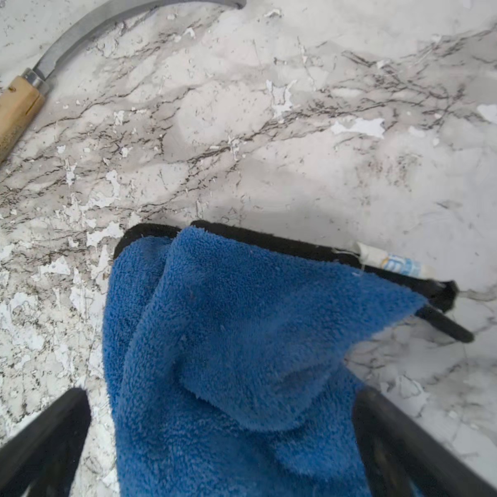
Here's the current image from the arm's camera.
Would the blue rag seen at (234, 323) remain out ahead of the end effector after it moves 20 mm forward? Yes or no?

yes

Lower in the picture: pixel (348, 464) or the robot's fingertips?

pixel (348, 464)

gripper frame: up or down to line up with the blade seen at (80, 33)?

up

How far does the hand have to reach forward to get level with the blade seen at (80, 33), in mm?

190 mm

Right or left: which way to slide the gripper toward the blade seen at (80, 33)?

left

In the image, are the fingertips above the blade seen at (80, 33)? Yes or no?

no

